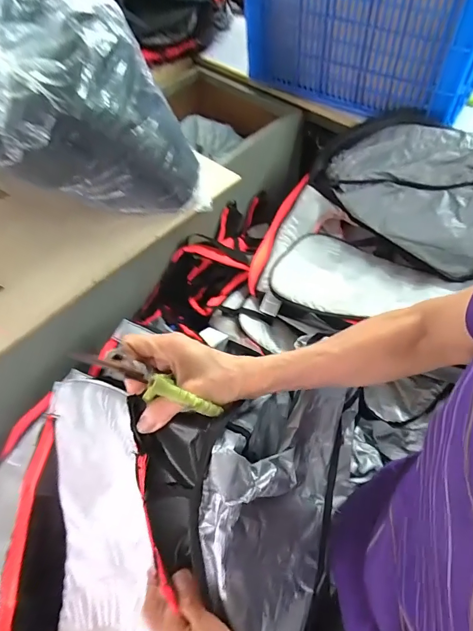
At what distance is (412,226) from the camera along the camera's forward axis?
888mm

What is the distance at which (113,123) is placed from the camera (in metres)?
0.745

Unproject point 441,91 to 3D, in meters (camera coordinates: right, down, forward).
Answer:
(0.469, -0.488, 0.914)

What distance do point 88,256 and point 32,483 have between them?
0.472 m

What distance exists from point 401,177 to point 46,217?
31.26 inches

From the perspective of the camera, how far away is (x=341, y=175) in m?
0.998

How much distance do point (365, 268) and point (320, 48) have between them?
1.797 ft

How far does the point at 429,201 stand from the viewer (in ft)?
2.842

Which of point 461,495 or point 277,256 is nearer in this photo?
point 461,495

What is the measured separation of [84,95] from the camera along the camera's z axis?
27.64 inches

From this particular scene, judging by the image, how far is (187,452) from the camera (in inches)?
12.88

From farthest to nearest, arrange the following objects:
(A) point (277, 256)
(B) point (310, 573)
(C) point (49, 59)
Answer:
(A) point (277, 256) > (C) point (49, 59) > (B) point (310, 573)

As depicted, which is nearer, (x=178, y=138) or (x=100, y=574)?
(x=100, y=574)

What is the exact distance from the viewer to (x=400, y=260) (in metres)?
0.975

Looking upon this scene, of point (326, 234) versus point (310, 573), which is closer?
point (310, 573)

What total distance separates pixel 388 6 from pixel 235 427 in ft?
3.323

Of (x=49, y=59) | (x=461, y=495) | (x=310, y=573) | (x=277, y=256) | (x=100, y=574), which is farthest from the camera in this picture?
(x=277, y=256)

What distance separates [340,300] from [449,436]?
639 millimetres

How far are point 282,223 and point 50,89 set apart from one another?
553 mm

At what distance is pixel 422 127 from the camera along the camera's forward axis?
881 mm

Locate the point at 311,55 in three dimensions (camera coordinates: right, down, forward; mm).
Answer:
(199, -632, 1055)

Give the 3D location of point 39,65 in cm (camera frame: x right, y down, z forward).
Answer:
(-31.4, -39.5, 72.2)

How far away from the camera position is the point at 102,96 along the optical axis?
74.4cm
